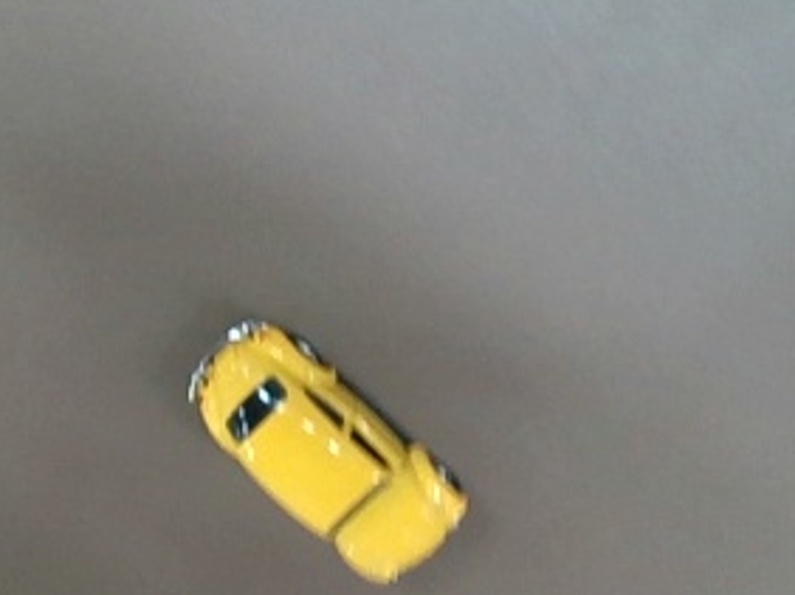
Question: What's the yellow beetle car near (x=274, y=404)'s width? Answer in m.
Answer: 0.047 meters

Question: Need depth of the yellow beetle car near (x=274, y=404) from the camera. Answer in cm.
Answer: 37.1 centimeters

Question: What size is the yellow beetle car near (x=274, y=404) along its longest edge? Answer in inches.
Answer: 4.1 inches

